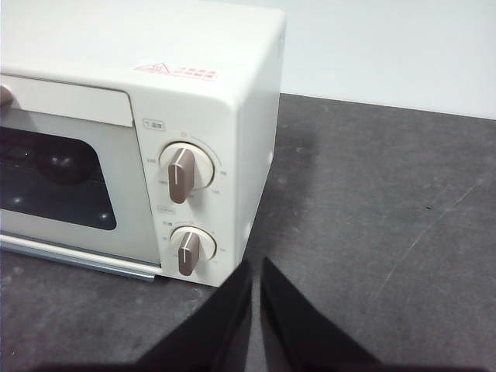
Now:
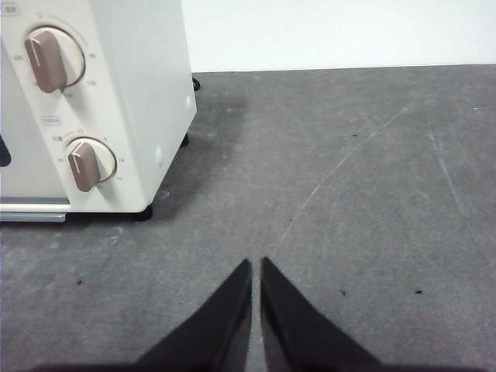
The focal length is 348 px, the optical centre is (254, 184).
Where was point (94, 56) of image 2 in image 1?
[225, 173]
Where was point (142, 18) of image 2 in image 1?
[261, 112]
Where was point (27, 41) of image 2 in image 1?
[172, 165]
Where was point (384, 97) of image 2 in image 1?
[459, 159]
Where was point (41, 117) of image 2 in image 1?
[157, 206]
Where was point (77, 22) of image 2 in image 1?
[218, 146]
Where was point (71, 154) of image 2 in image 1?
[182, 248]
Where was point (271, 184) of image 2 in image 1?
[343, 259]
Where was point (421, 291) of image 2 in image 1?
out of view
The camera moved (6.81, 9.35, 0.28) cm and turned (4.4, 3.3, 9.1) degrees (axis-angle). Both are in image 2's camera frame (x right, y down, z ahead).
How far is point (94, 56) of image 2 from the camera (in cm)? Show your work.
Match in image 1: (225, 173)
Lens distortion: small
Without the rotation = (225, 173) rotated by (-4.4, -3.3, -9.1) degrees = (205, 206)
Parallax in y = 206 − 56 = 150 px
Pixels from centre = 206 − 184 = 22 px
Depth = (focal length × move down − pixels from centre × move ahead) / parallax = (348 × 9.35 − 22 × 0.28) / 150 = (3253.8 − 6.16) / 150 = 3247.64 / 150 = 21.7 cm
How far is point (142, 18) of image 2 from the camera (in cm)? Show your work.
Match in image 1: (261, 112)
Lens distortion: small
Without the rotation = (261, 112) rotated by (-4.4, -3.3, -9.1) degrees = (232, 141)
Parallax in y = 141 − 18 = 123 px
Pixels from centre = 141 − 184 = -43 px
Depth = (focal length × move down − pixels from centre × move ahead) / parallax = (348 × 9.35 − (-43) × 0.28) / 123 = (3253.8 − (-12.04)) / 123 = 3265.84 / 123 = 26.6 cm
